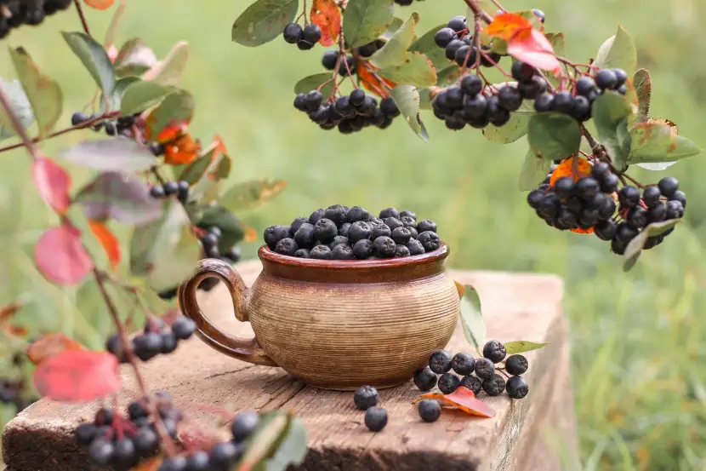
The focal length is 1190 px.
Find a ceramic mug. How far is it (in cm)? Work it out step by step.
Position in the image: (334, 315)
Opposite edges: (184, 313), (457, 318)
Apparent size = sqrt((457 - 184)**2 + (318 - 313)**2) = 273 px
True size ~ 14.6 cm
Distance = focal length * true size / apparent size = 1190 * 14.6 / 273 = 63.6 cm
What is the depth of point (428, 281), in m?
0.644
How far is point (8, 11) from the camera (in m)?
0.530
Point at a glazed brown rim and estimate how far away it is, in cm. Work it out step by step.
Position in the image: (353, 263)
Opposite edges: (261, 260), (446, 256)
Apparent size = sqrt((446 - 261)**2 + (260 - 256)**2) = 185 px
True size ~ 9.9 cm
Distance = focal length * true size / apparent size = 1190 * 9.9 / 185 = 63.7 cm
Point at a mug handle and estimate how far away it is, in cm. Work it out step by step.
Position in the image: (238, 306)
Opposite edges: (198, 262), (248, 362)
Apparent size = sqrt((248 - 198)**2 + (362 - 262)**2) = 112 px
True size ~ 6.3 cm
Distance = focal length * true size / apparent size = 1190 * 6.3 / 112 = 66.9 cm
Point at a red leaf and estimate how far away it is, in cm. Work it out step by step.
Position in the image: (77, 376)
Opposite edges: (34, 379), (117, 373)
Apparent size = sqrt((117 - 34)**2 + (379 - 373)**2) = 83 px
True size ~ 3.4 cm
Distance = focal length * true size / apparent size = 1190 * 3.4 / 83 = 48.7 cm
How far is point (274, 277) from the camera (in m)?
0.650
